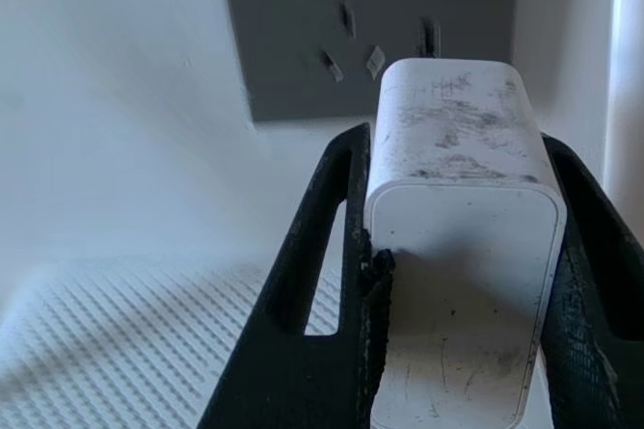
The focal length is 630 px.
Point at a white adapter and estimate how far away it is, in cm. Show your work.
Location: (465, 204)
Opposite edges: (373, 245), (558, 250)
Span in pixels = √((558 - 373)² + (250 - 245)²) = 185 px
True span ≈ 2.8 cm
Depth = focal length · true span / span in pixels = 630 · 2.8 / 185 = 9.5 cm
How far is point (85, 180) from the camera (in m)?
0.230
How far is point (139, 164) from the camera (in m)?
0.227
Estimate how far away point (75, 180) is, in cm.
23.0
